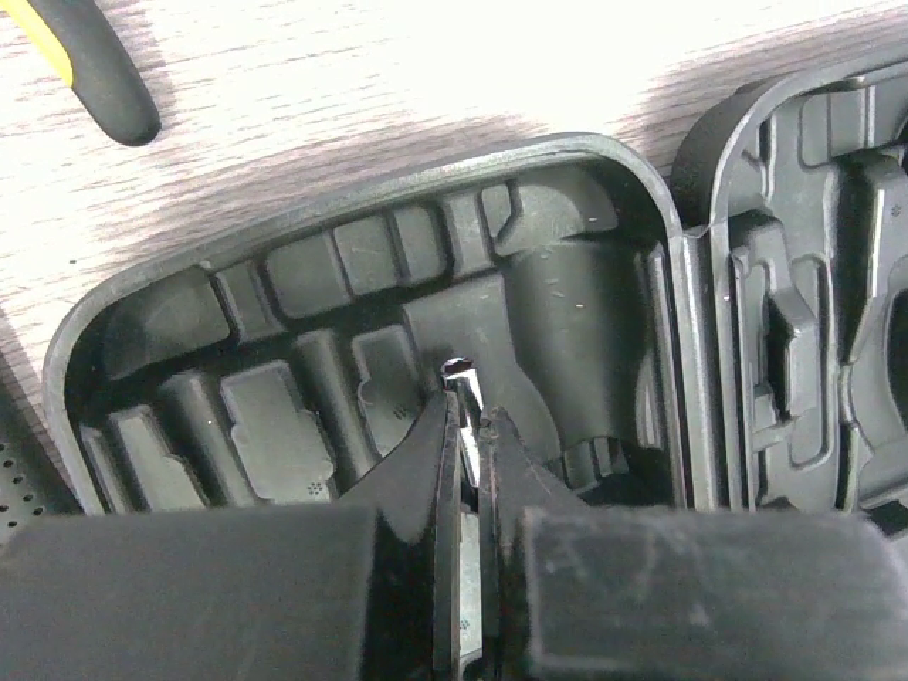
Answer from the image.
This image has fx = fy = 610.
Operator: If you counted objects on each side of the photo's vertical midline, which side's count, right or left, would include the tool kit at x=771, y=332?
Robot: Right.
Operator: Pulling the tool kit to centre it in the picture: is the trailing edge its left or right side?
Robot: Right.
